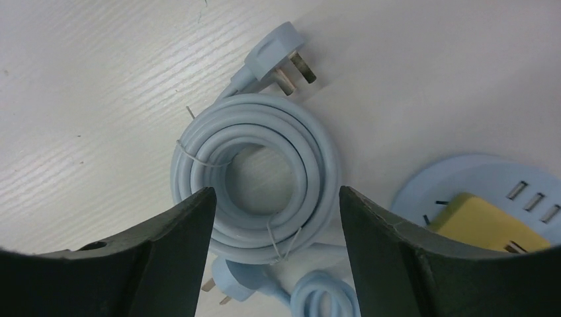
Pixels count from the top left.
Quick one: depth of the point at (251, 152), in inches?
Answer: Depth: 8.0 inches.
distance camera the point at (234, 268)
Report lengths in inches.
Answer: I'd estimate 7.5 inches.
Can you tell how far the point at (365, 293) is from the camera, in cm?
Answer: Close to 10.5 centimetres.
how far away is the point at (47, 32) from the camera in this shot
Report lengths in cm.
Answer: 20.3 centimetres from the camera.
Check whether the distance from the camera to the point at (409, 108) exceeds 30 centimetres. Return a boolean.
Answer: False
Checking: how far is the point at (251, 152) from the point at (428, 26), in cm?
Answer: Just about 14.0 centimetres.
